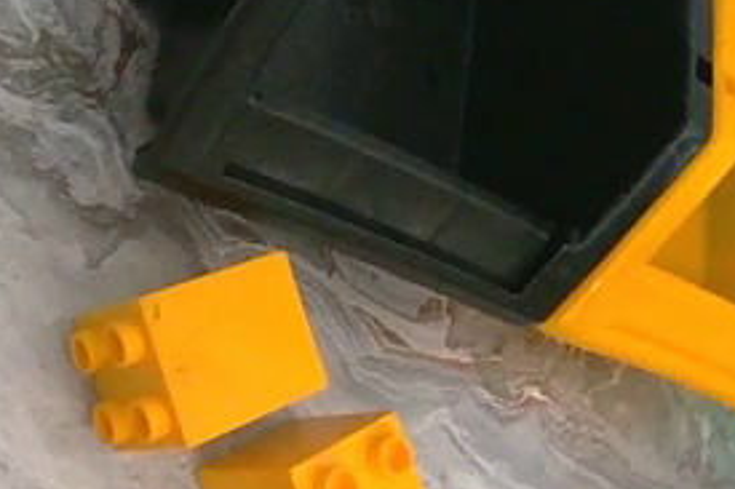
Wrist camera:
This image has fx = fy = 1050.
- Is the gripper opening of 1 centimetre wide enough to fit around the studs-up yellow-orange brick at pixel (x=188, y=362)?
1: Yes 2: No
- 2: No
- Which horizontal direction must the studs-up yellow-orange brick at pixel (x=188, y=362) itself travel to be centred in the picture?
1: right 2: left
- 1: right
